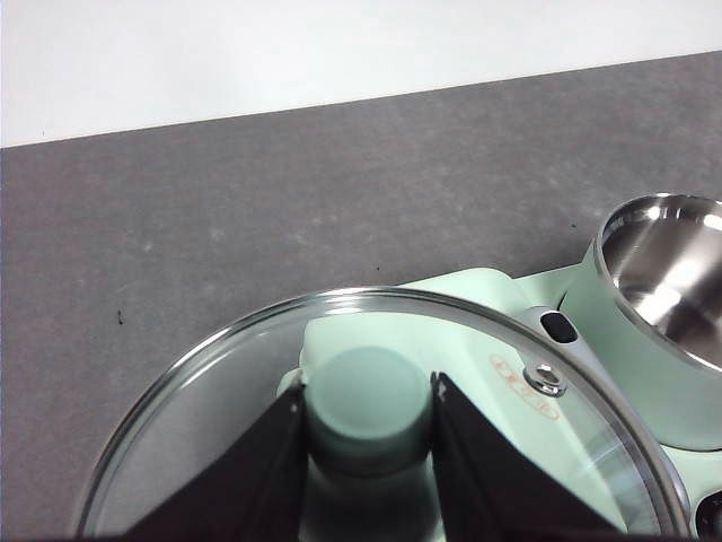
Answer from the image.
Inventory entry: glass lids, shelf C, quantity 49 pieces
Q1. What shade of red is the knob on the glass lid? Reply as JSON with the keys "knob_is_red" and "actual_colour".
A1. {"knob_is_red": false, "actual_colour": "pale green"}

Q2. Camera distance of the surface at <413, 200> (millimeters)? Digits only.
A2. 565

Q3. What's the depth of the pot at pixel <654, 311> in this frame (millimeters)? Digits only.
A3. 394

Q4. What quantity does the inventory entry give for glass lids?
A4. The entry gives a quantity of 49 pieces.

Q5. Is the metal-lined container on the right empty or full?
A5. It looks empty.

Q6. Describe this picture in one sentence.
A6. A gripper with dark fingers holds the pale green knob of a clear glass lid, with pale green kitchen items beside it on a dark grey surface.

Q7. Depth to the surface at <186, 381>, please. I need it in millimeters. Digits only.
A7. 165

Q8. Find the distance between the surface at <590, 31> and the camera. I need it in millimeters. Digits only.
A8. 741

